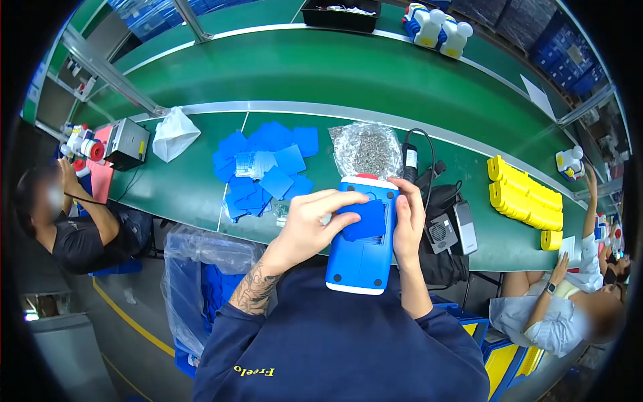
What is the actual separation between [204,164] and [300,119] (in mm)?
290

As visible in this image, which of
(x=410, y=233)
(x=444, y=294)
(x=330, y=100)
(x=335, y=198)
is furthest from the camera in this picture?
(x=444, y=294)

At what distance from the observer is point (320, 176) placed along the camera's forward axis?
0.479 metres

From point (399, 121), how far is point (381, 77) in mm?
332

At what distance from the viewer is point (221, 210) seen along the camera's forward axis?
481 mm

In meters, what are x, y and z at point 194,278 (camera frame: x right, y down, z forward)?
(-0.582, 0.323, 0.768)

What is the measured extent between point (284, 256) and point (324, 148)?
0.323 metres

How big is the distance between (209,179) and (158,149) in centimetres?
22.5

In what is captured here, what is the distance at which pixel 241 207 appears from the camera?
1.548ft

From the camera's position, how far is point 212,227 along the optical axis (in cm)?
47.9

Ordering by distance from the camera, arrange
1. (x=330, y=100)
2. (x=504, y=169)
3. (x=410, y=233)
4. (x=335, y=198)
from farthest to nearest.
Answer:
(x=330, y=100), (x=504, y=169), (x=410, y=233), (x=335, y=198)

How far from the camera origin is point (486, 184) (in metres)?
0.468

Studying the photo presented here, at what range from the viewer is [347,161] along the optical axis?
0.465 metres

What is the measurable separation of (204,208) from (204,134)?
0.223 metres

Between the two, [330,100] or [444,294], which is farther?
[444,294]

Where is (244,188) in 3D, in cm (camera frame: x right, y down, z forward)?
(-18.8, -4.4, 47.2)

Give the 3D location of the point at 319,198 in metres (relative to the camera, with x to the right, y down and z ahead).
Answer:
(-0.004, -0.010, 0.233)

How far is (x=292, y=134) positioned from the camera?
494 millimetres

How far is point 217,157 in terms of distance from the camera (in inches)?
19.39

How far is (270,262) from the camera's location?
0.851 feet

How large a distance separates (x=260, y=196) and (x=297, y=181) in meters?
0.096

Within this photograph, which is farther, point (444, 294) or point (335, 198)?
point (444, 294)
